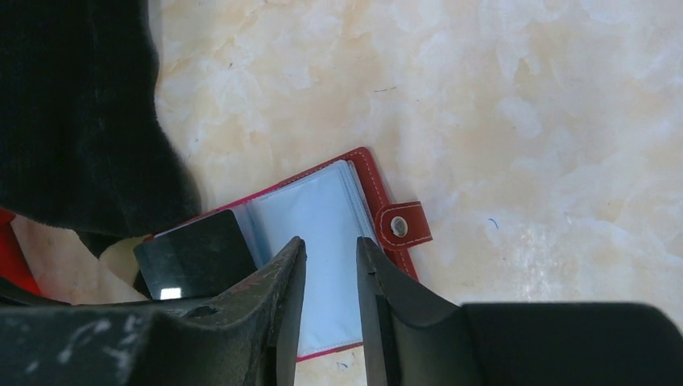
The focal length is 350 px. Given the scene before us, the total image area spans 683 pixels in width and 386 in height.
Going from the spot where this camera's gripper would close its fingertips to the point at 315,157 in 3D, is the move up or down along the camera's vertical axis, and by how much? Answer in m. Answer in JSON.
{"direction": "up", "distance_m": 0.043}

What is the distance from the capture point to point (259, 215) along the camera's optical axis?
208 mm

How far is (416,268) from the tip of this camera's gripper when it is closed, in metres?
0.065

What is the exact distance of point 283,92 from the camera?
21.7cm

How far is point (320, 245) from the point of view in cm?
19.6

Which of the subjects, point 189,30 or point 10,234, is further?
point 10,234

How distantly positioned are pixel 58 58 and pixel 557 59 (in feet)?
0.871

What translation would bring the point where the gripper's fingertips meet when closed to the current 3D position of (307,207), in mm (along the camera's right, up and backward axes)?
(-16, 14, -51)

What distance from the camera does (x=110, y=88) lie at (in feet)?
0.696

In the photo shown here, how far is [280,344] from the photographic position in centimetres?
8.4

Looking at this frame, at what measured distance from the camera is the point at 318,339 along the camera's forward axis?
194 millimetres

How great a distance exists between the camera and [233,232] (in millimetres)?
191

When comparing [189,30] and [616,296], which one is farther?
[189,30]

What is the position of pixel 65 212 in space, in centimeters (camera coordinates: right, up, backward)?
(-15.9, -1.0, -19.8)

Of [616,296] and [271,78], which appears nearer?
[616,296]

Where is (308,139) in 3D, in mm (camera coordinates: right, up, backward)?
(-20, 34, -212)

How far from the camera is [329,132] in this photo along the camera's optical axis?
0.208m

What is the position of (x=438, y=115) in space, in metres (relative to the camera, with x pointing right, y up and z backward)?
(0.053, 0.044, -0.192)

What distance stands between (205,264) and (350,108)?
4.71 inches

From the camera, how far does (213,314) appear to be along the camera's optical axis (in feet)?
0.227

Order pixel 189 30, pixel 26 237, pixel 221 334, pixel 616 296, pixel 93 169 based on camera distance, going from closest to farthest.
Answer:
pixel 221 334 → pixel 616 296 → pixel 93 169 → pixel 189 30 → pixel 26 237

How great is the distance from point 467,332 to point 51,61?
0.240 m

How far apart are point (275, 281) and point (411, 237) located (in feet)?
0.292

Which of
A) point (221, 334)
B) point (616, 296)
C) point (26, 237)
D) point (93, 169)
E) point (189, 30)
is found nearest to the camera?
point (221, 334)

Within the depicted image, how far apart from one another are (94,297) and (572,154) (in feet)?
1.054

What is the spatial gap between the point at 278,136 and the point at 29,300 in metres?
0.155

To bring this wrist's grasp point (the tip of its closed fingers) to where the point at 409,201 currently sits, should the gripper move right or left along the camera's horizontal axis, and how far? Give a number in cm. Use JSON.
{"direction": "right", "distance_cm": 4.2}
